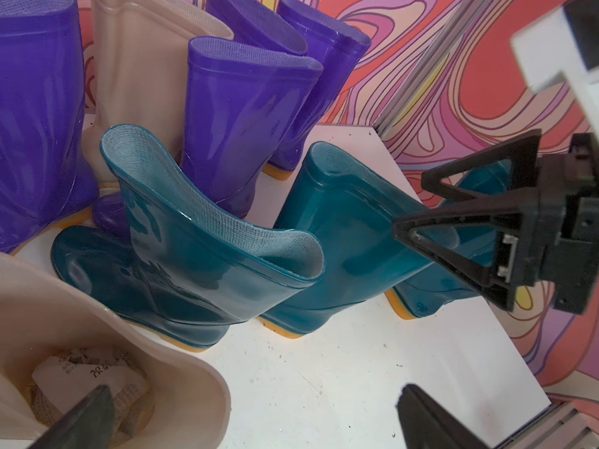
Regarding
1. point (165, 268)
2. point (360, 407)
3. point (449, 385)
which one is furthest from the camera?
point (449, 385)

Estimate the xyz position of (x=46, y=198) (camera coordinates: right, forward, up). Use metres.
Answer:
(-0.293, 0.305, 0.029)

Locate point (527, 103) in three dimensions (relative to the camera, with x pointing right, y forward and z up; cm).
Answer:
(44.6, 68.0, 22.5)

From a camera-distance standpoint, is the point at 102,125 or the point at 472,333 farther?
the point at 472,333

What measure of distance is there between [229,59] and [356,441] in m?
0.479

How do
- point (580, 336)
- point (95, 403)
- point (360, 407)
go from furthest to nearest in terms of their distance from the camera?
1. point (580, 336)
2. point (360, 407)
3. point (95, 403)

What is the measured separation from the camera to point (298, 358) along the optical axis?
44.8cm

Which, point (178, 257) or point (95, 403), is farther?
point (178, 257)

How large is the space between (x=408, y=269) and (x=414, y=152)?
669mm

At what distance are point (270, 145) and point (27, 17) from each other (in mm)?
270

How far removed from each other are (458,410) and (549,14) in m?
0.546

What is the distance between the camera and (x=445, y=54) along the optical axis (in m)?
0.810

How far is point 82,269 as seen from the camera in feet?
1.085

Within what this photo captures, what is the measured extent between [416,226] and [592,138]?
113mm

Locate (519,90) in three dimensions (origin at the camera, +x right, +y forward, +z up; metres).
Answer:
(0.438, 0.691, 0.254)

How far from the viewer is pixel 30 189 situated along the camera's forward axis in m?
0.282

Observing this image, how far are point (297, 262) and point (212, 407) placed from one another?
0.334 ft

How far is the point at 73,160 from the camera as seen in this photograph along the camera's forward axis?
329mm

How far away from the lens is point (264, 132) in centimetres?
38.4

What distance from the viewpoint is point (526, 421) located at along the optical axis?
0.583 meters

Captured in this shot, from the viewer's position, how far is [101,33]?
295 millimetres

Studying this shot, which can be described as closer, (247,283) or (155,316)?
(247,283)

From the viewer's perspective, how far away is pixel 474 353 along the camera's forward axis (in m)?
0.617
